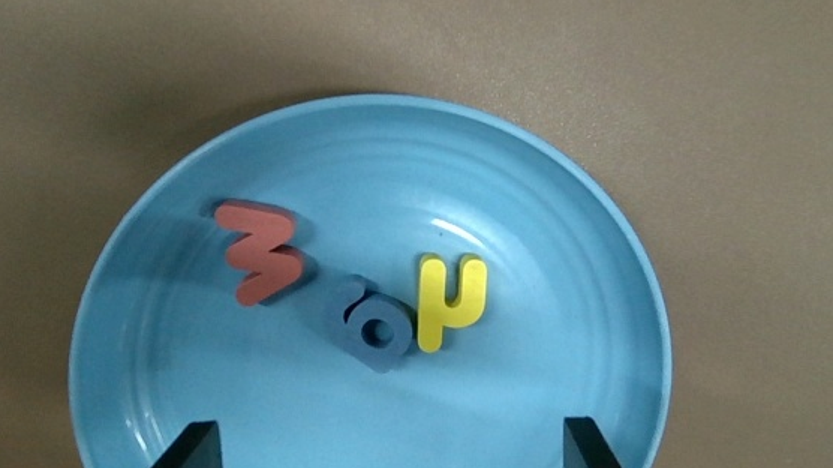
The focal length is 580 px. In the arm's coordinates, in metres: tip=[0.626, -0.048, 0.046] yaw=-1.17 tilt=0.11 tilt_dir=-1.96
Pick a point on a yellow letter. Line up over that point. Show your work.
Yellow letter: at (432, 312)
Spot straight below the gripper: (391, 364)
Offset right in the image ≈ 0.014 m
Offset up in the image ≈ 0.019 m
Image right, in the arm's axes = (cos(yaw), sin(yaw)) = (cos(-1.17), sin(-1.17)) = (0.390, -0.921)
Image up, in the arm's axes = (-sin(yaw), cos(yaw)) = (0.921, 0.390)
Move = offset right × image right + offset up × image up = 0.014 × (0.390, -0.921) + 0.019 × (0.921, 0.390) = (0.023, -0.005) m
Goal = tip + move = (0.626, -0.048) + (0.023, -0.005) = (0.649, -0.053) m
Length of the move = √(0.023² + (-0.005)²) = 0.024 m
Lined up before the move (within 0.02 m)? 0.024 ≥ 0.02, so no
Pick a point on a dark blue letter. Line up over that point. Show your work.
Dark blue letter: at (369, 327)
Spot straight below the gripper: (391, 364)
Offset right in the image ≈ -0.007 m
Offset up in the image ≈ 0.013 m
Image right, in the arm's axes = (cos(yaw), sin(yaw)) = (cos(-1.17), sin(-1.17)) = (0.390, -0.921)
Image up, in the arm's axes = (-sin(yaw), cos(yaw)) = (0.921, 0.390)
Move = offset right × image right + offset up × image up = -0.007 × (0.390, -0.921) + 0.013 × (0.921, 0.390) = (0.009, 0.012) m
Goal = tip + move = (0.626, -0.048) + (0.009, 0.012) = (0.635, -0.036) m
Length of the move = √(0.009² + 0.012²) = 0.015 m
Lined up before the move (within 0.02 m)? 0.015 < 0.02, so yes
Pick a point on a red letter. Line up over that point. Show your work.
Red letter: at (258, 252)
Spot straight below the gripper: (391, 364)
Offset right in the image ≈ -0.042 m
Offset up in the image ≈ 0.042 m
Image right, in the arm's axes = (cos(yaw), sin(yaw)) = (cos(-1.17), sin(-1.17)) = (0.390, -0.921)
Image up, in the arm's axes = (-sin(yaw), cos(yaw)) = (0.921, 0.390)
Move = offset right × image right + offset up × image up = -0.042 × (0.390, -0.921) + 0.042 × (0.921, 0.390) = (0.022, 0.055) m
Goal = tip + move = (0.626, -0.048) + (0.022, 0.055) = (0.648, 0.007) m
Length of the move = √(0.022² + 0.055²) = 0.059 m
Lined up before the move (within 0.02 m)? 0.059 ≥ 0.02, so no
